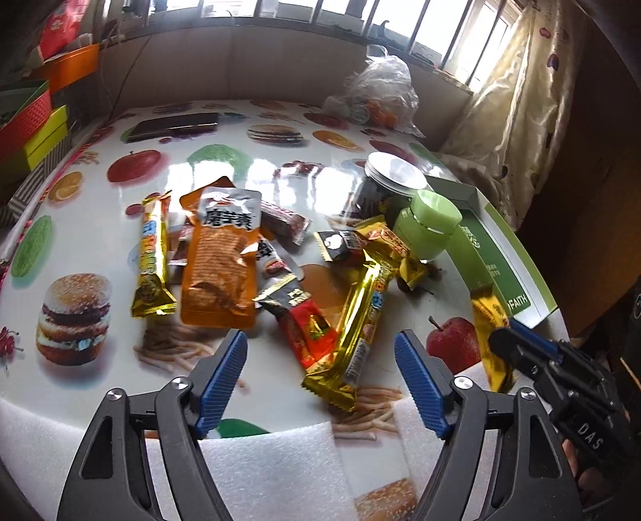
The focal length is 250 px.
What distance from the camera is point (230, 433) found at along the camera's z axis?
11.8 cm

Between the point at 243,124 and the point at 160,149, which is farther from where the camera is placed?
the point at 243,124

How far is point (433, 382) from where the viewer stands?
0.244 ft

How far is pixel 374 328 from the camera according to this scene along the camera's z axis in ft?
0.53

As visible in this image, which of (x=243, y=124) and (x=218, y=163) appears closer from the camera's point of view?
(x=218, y=163)

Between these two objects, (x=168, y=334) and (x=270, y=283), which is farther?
(x=270, y=283)

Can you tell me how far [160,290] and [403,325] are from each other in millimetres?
187

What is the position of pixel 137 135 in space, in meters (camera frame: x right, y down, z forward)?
(-0.296, -0.219, 0.277)

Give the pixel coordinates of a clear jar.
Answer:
(390, 184)

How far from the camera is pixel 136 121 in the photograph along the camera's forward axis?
0.32 m

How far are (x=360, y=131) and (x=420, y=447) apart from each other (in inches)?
20.84

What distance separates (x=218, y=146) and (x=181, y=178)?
91 mm

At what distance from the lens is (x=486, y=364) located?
12.6cm

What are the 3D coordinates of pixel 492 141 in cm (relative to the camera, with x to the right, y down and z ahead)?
(58.7, -43.2, 59.4)

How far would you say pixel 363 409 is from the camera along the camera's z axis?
0.15m

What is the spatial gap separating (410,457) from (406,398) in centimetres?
4.6

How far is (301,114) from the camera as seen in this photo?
1.469 feet

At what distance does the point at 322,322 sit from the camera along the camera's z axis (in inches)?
6.63
